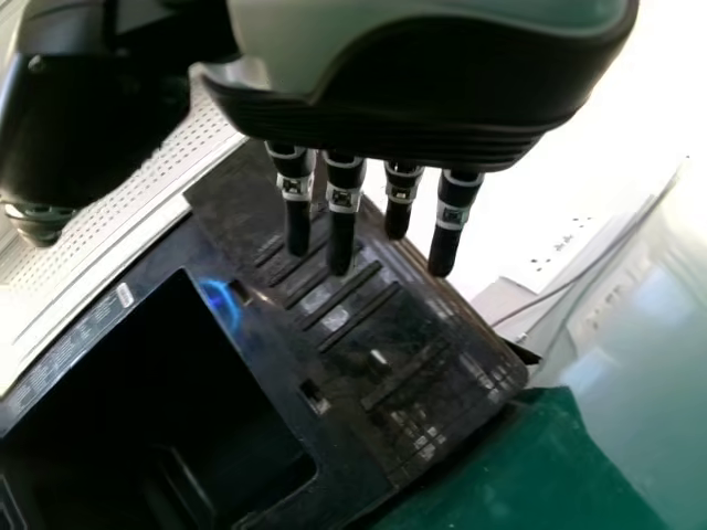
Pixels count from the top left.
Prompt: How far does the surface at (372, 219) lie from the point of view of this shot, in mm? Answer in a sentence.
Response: The camera is 228 millimeters from the surface at (372, 219).

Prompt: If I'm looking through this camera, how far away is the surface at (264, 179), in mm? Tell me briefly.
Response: Depth: 251 millimeters.

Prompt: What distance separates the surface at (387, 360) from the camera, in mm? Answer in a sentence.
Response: It's 202 millimeters away.

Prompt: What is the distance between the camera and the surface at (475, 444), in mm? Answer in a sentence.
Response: Its depth is about 183 millimeters.

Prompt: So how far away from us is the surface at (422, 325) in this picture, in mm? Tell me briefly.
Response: Somewhere near 203 millimeters.

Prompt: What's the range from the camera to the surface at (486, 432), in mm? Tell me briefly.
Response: 183 millimeters, roughly.

